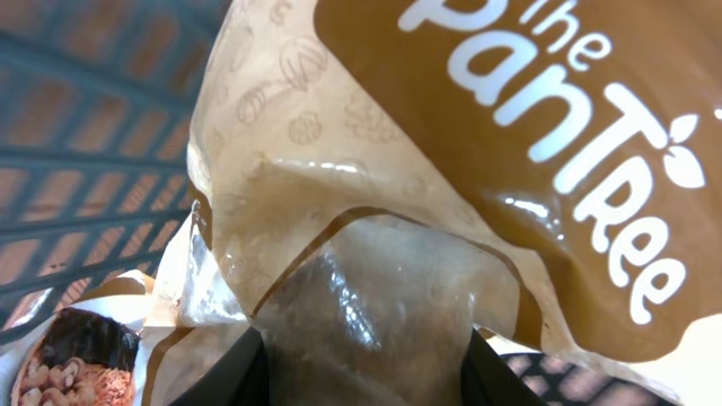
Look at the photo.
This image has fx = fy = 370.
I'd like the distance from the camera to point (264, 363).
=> 0.078 meters
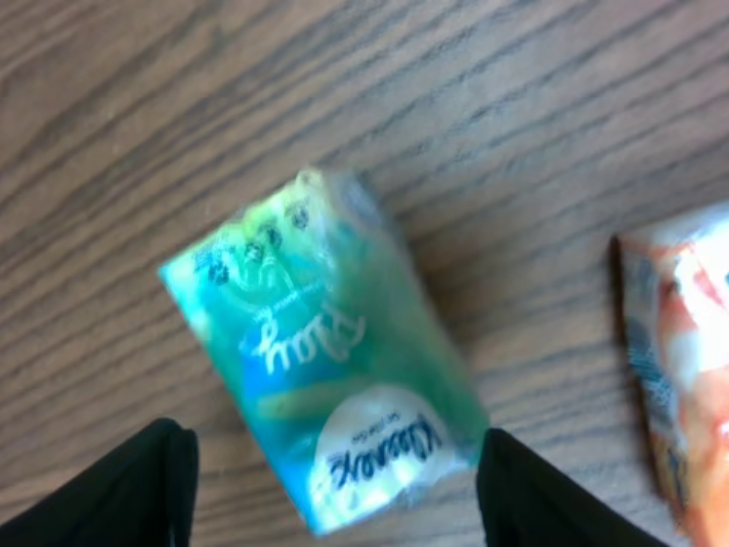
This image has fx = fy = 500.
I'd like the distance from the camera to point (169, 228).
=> 0.139 meters
